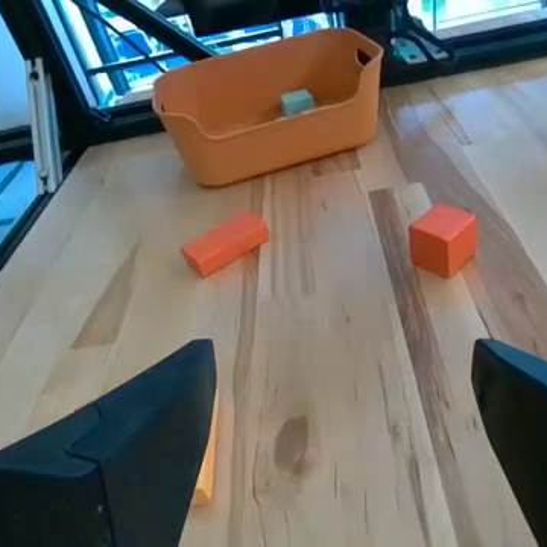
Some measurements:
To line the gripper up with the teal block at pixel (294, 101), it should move 2.0 centimeters to the left and 4.4 centimeters up.
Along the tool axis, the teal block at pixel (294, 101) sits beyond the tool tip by 43.6 centimeters.
